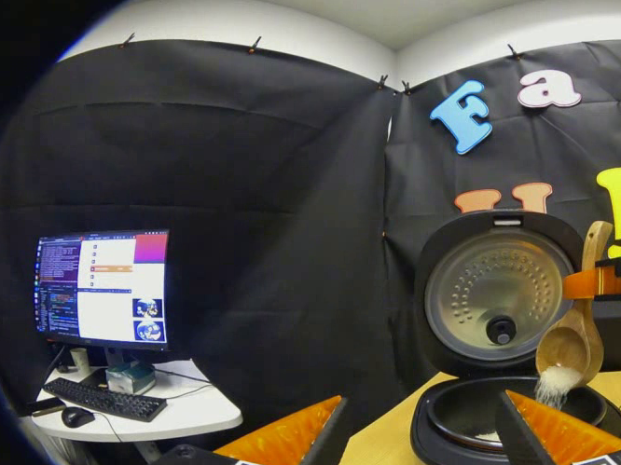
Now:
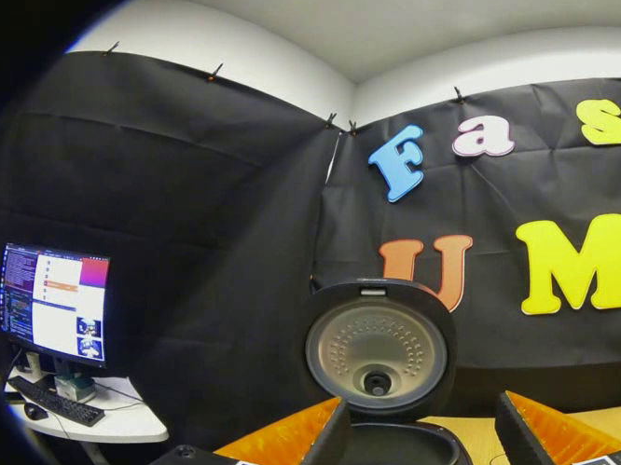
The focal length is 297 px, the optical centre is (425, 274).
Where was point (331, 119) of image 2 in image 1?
[383, 81]
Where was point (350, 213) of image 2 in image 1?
[418, 169]
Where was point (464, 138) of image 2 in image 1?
[529, 90]
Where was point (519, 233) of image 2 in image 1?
[600, 179]
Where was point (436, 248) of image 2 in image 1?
[515, 196]
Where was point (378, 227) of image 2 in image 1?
[450, 180]
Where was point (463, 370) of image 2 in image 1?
hidden
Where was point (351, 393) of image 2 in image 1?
[468, 345]
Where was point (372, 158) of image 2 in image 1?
[434, 114]
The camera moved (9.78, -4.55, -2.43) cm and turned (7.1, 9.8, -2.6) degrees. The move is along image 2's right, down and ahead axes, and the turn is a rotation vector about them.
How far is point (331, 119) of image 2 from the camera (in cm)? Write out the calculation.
Match in image 1: (383, 81)
Lens distortion: too large to triangulate
Depth by eye ~ 113.5 cm
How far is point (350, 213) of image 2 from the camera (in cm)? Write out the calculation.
Match in image 1: (418, 169)
Lens distortion: too large to triangulate
Depth by eye ~ 106.7 cm
